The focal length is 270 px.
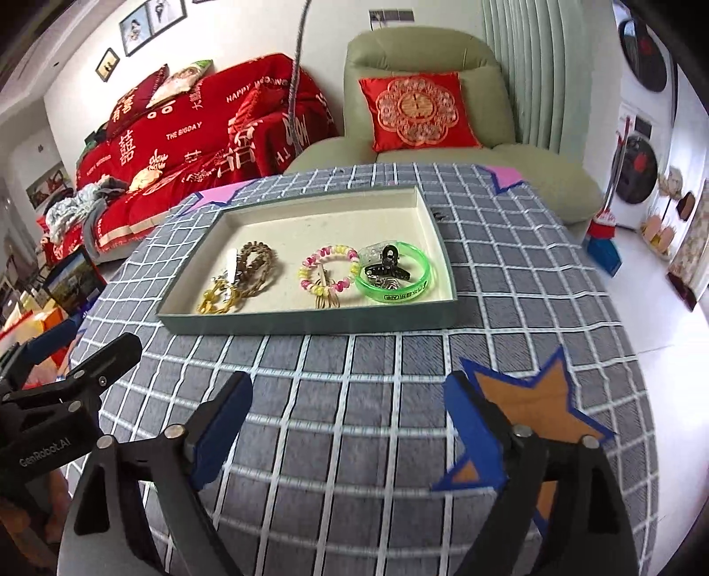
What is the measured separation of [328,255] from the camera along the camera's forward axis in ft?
0.984

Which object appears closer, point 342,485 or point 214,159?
point 342,485

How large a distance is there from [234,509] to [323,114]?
5.203ft

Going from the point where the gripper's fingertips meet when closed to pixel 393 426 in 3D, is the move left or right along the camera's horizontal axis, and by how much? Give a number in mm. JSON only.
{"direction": "right", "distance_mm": 30}

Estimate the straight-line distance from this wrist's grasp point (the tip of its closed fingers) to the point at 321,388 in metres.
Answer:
0.078

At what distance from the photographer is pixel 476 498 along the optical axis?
12.7 cm

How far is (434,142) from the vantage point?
0.814 meters

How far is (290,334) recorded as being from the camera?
0.234 metres

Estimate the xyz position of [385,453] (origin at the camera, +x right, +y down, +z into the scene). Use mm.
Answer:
(25, 99, 160)

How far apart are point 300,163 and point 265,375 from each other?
27.07 inches

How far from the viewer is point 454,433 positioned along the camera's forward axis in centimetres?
16.1

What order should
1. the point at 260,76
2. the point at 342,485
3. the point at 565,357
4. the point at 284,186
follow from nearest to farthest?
1. the point at 342,485
2. the point at 565,357
3. the point at 284,186
4. the point at 260,76

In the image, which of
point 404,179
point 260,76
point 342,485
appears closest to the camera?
point 342,485

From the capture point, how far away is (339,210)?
0.363m

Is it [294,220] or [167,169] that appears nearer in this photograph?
[294,220]

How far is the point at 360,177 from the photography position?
1.473 feet

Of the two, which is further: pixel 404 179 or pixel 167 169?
pixel 167 169

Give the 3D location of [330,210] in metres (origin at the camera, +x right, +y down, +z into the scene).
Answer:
(-0.023, -0.128, 0.364)

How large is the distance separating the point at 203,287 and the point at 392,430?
0.868ft

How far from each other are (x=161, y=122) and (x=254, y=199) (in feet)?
5.412

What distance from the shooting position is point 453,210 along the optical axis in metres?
0.342

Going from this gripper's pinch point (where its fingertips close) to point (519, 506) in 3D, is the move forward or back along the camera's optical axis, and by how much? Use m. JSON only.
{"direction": "back", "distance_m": 0.087}

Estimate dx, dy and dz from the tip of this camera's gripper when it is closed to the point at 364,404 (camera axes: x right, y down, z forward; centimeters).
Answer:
(1.1, 3.6, 5.7)

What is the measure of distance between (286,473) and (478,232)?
32.5cm

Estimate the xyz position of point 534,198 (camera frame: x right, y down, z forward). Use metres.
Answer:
(0.305, -0.170, 0.345)

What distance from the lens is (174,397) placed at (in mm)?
204

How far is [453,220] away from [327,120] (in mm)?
1321
